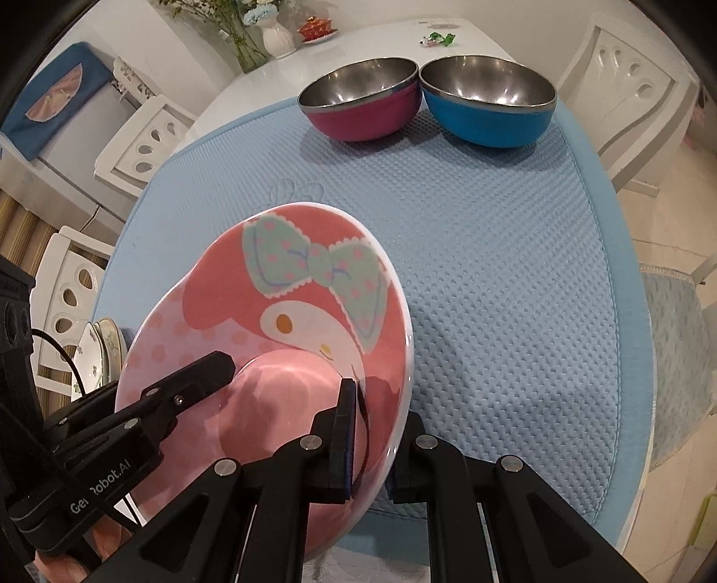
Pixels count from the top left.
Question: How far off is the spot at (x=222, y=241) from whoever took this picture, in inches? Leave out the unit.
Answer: 4.6

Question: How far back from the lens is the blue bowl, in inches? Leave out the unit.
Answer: 5.0

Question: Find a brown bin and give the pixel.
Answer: not visible

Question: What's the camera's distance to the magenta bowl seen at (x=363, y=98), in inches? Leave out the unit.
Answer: 6.2

